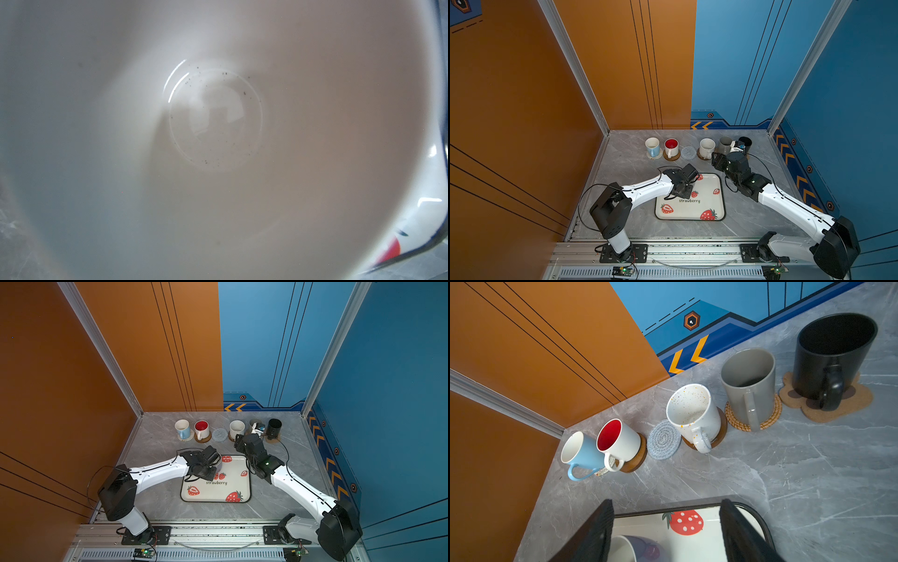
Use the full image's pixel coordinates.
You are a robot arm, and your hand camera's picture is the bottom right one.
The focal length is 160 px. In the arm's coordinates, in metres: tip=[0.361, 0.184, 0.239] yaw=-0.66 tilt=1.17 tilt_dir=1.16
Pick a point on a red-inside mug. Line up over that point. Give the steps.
Red-inside mug: pixel (619, 439)
Where the gripper would land: (738, 527)
Error right in the image ≈ -0.207 m
Error up in the image ≈ 0.164 m
Image right, in the arm's axes = (cos(yaw), sin(yaw)) = (cos(-0.66), sin(-0.66)) = (0.790, -0.613)
Image up, in the arm's axes = (-sin(yaw), cos(yaw)) = (0.613, 0.790)
Move = error right · image right + error up · image up = -0.207 · (0.790, -0.613) + 0.164 · (0.613, 0.790) = (-0.063, 0.256) m
New position = tip + move = (0.361, 0.184) + (-0.063, 0.256) = (0.298, 0.440) m
Distance to move = √((-0.063)² + 0.256²) = 0.264 m
Lined up before moving (within 0.02 m)? 0.264 ≥ 0.02, so no
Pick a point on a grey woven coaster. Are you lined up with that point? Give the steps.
Grey woven coaster: pixel (664, 439)
Where the gripper would land: (738, 527)
Error right in the image ≈ -0.136 m
Error up in the image ≈ 0.184 m
Image right, in the arm's axes = (cos(yaw), sin(yaw)) = (cos(-0.66), sin(-0.66)) = (0.790, -0.613)
Image up, in the arm's axes = (-sin(yaw), cos(yaw)) = (0.613, 0.790)
Move = error right · image right + error up · image up = -0.136 · (0.790, -0.613) + 0.184 · (0.613, 0.790) = (0.005, 0.229) m
New position = tip + move = (0.361, 0.184) + (0.005, 0.229) = (0.366, 0.413) m
Distance to move = √(0.005² + 0.229²) = 0.229 m
Lined up (within 0.02 m)? 0.229 ≥ 0.02, so no
